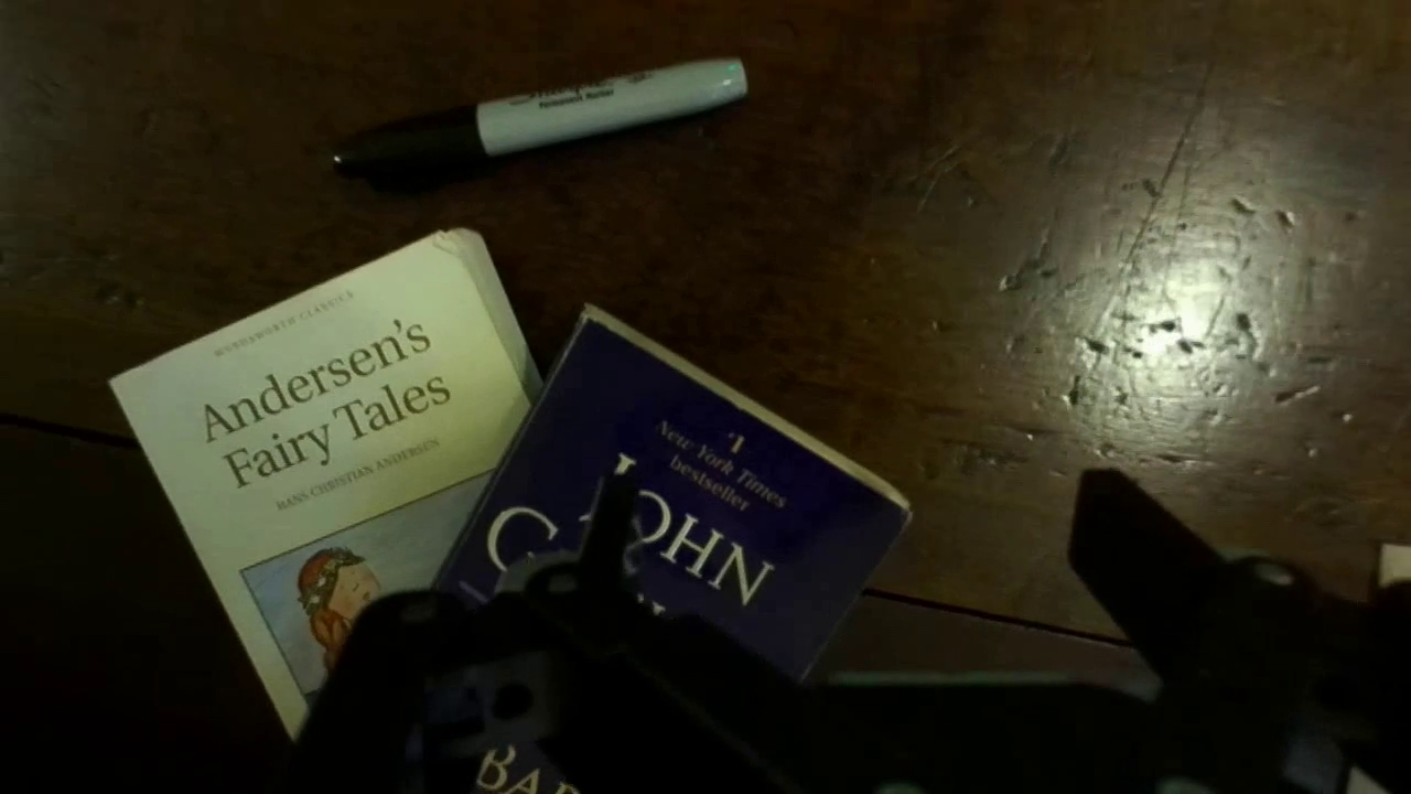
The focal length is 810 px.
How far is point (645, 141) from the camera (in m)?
0.27
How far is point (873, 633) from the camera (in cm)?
28.0
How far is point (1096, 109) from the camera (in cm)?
25.8
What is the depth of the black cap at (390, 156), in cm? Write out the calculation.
Real size ≈ 5.2 cm
Endpoints: (336, 169), (480, 137)
Size in the image = sqrt((480 - 336)^2 + (169 - 137)^2) = 148 px
Distance = focal length * real size / size in the image = 810 * 5.2 / 148 = 28.5 cm
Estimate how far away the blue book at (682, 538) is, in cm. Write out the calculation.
Real size ≈ 10.6 cm
Endpoints: (511, 443), (837, 624)
Size in the image = sqrt((837 - 511)^2 + (624 - 443)^2) = 373 px
Distance = focal length * real size / size in the image = 810 * 10.6 / 373 = 23.0 cm
